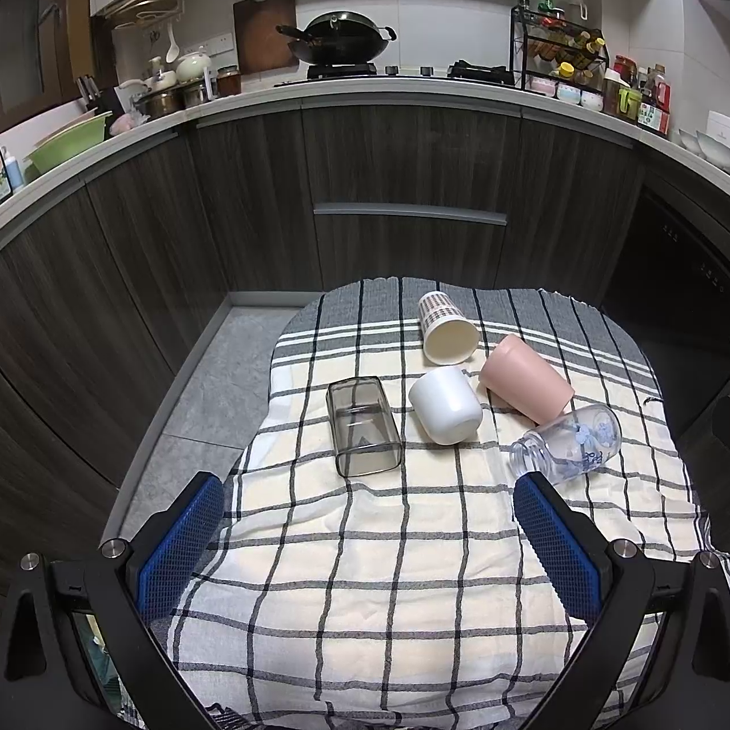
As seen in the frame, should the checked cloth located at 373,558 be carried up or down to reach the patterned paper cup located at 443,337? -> Up.
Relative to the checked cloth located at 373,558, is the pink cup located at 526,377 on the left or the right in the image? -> Right.
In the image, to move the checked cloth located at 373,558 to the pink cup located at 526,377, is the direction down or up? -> Up.
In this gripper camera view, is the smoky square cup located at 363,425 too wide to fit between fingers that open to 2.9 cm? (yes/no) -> Yes.
